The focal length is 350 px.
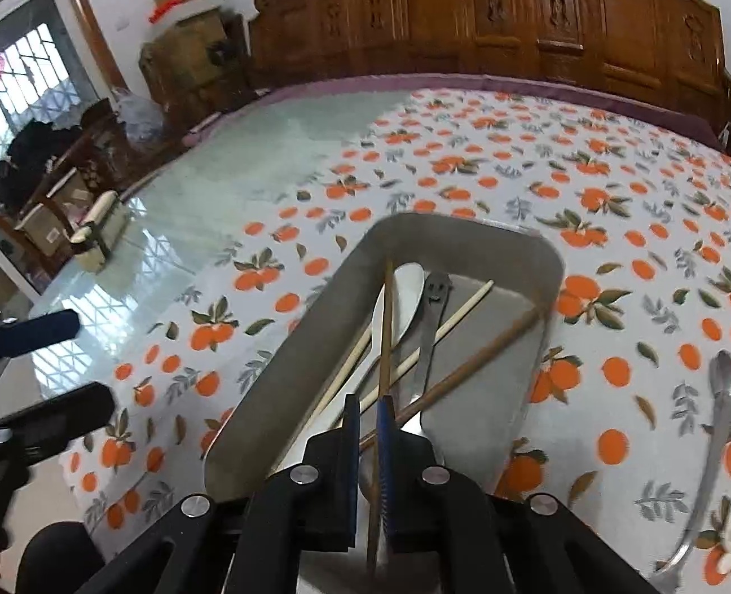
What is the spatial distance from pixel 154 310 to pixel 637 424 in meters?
0.43

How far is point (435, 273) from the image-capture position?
0.24 m

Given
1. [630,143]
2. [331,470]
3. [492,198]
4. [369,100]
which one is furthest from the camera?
[369,100]

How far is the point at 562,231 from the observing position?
0.842 feet

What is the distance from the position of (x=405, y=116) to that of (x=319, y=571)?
56.0cm

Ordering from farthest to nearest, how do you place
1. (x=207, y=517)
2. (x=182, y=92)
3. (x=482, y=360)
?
1. (x=182, y=92)
2. (x=482, y=360)
3. (x=207, y=517)

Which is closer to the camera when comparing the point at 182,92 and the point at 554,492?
the point at 554,492

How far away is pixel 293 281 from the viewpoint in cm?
29.0

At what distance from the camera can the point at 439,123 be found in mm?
453

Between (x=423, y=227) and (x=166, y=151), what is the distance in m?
1.80

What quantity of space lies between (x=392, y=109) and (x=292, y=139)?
178 mm

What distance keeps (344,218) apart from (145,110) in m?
1.80

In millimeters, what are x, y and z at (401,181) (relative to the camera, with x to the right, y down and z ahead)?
(39, -124, 357)

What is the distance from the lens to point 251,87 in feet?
5.35

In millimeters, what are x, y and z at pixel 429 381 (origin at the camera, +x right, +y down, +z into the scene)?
(38, 49, 198)

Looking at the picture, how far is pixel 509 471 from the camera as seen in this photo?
0.15 meters

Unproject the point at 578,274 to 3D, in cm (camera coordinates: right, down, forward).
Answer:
(15.9, -1.9, 22.4)

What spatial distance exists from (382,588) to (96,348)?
1.298 ft

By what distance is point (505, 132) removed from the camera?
0.40 metres

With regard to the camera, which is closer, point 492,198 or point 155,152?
point 492,198

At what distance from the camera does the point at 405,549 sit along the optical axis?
0.209 feet

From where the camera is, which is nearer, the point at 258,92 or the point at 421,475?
the point at 421,475

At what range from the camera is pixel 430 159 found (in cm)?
38.0
